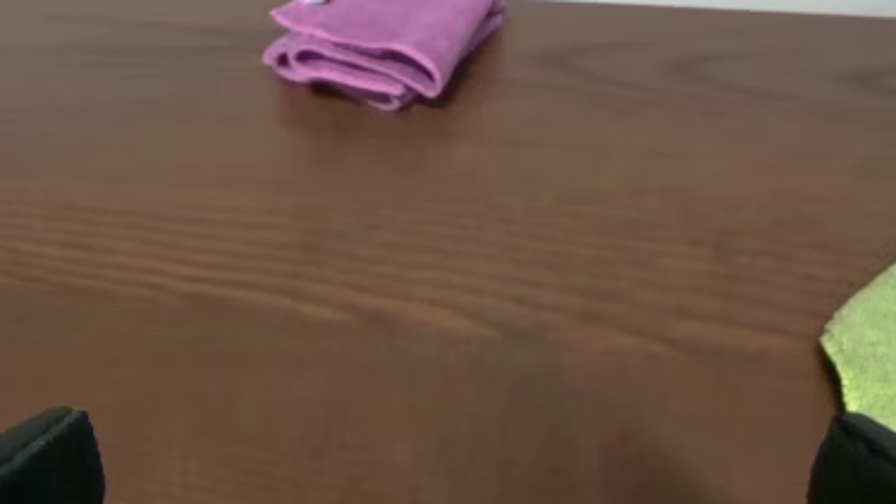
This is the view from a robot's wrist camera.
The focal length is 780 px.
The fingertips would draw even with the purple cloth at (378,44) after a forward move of 368 mm.
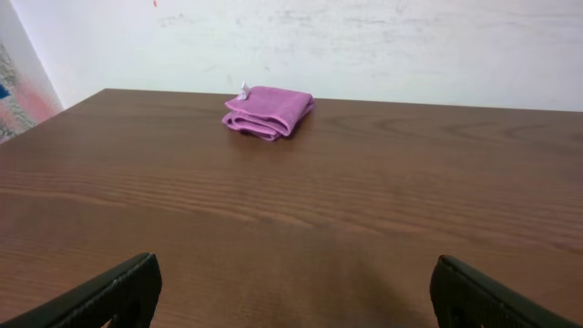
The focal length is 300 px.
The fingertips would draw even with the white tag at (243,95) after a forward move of 433 mm.
